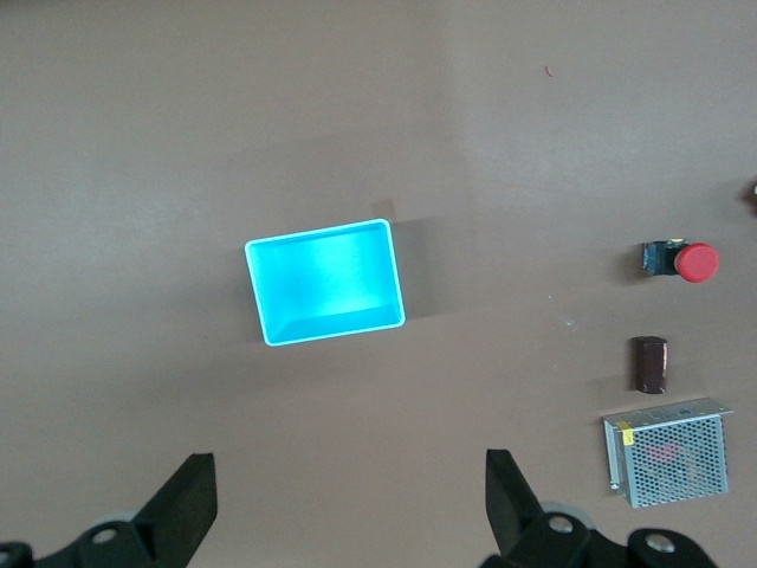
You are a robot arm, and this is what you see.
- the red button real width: 3.9 cm
